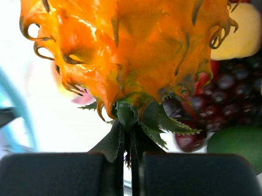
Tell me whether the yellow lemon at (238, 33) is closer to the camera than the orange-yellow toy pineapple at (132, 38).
no

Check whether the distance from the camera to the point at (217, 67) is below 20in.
yes

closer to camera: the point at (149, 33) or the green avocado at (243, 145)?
the point at (149, 33)

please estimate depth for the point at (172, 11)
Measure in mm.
79mm

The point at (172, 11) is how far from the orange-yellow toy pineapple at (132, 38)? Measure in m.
0.021m

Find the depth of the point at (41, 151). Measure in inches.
24.2in

